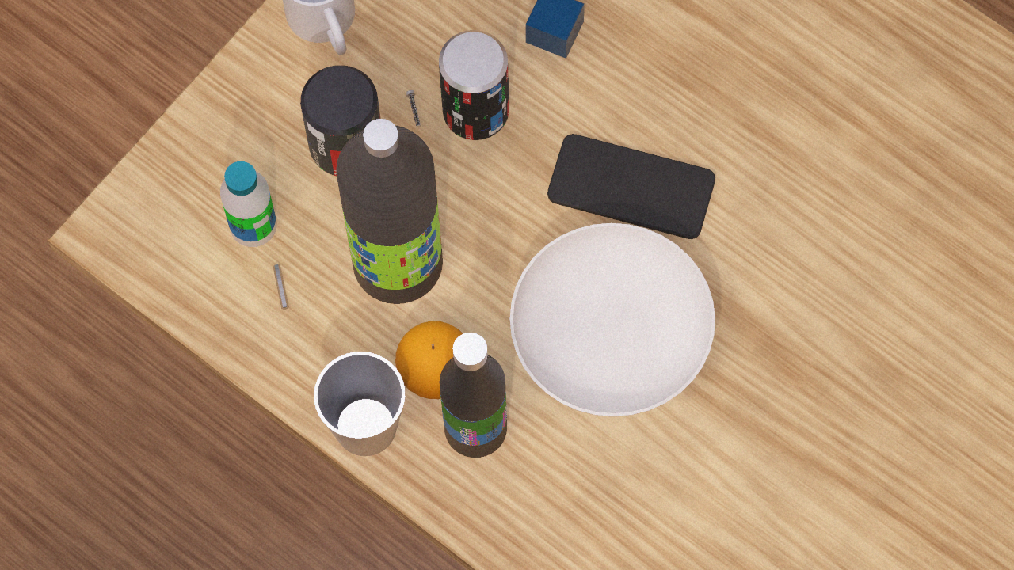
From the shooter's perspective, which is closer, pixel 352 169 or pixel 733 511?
pixel 352 169

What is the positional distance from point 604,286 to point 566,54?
0.248m

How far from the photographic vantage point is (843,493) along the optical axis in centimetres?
260.4

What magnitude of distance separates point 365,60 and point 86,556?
962 mm

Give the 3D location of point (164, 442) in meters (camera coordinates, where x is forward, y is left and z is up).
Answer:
(3.496, 0.434, -0.199)

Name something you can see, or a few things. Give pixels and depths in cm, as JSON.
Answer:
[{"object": "bolt", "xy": [415, 114], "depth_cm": 273.8}, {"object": "cube", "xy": [554, 25], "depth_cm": 272.8}]

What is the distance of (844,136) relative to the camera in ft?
8.961

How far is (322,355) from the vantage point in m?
2.658

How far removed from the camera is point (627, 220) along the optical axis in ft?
8.843

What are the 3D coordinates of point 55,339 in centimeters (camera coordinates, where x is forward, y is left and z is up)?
(354.5, 58.0, -7.0)

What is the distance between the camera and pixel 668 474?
102.85 inches

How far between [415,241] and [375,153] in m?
0.158

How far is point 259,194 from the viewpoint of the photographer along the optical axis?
2609 millimetres

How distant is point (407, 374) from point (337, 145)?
23.3cm

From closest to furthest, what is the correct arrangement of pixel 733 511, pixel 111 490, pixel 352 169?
pixel 352 169
pixel 733 511
pixel 111 490

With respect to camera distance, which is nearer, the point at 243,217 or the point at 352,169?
the point at 352,169

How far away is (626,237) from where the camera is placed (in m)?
2.657

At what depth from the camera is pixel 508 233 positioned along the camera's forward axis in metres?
2.699
